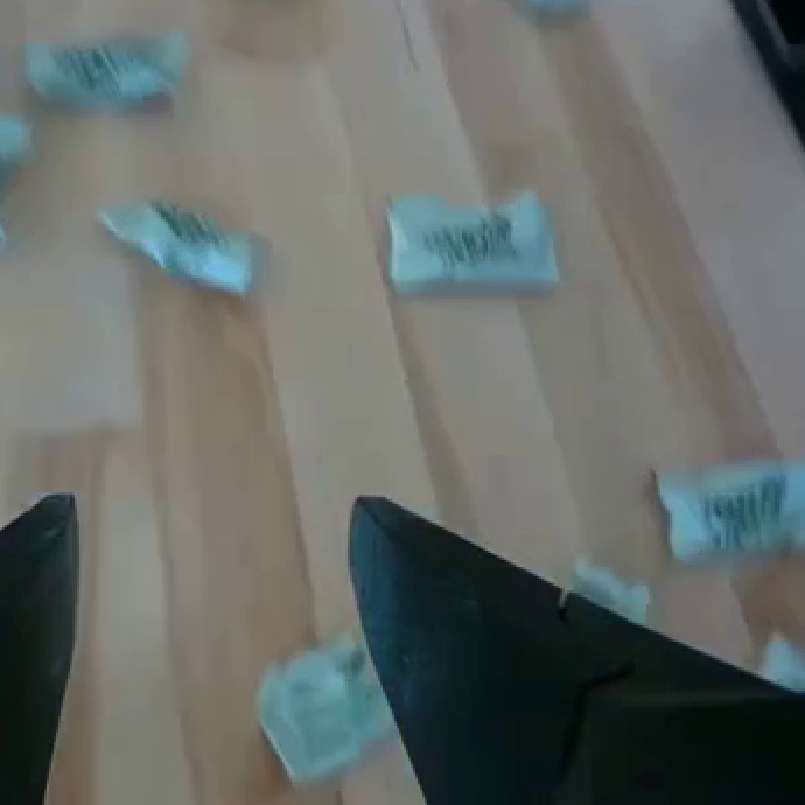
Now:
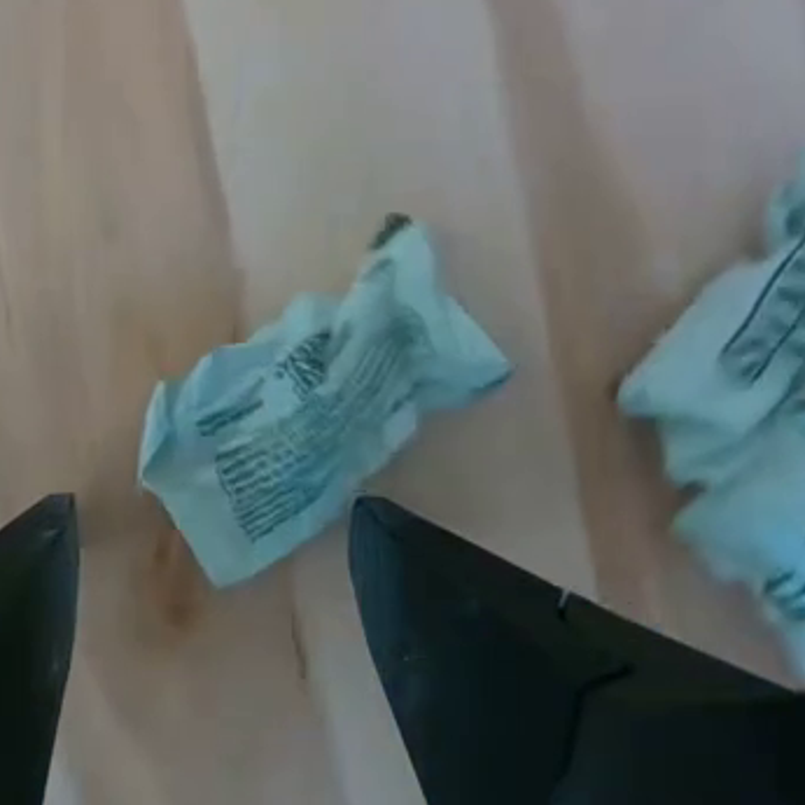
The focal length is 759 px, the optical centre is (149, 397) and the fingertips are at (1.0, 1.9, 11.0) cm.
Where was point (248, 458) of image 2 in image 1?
[317, 719]
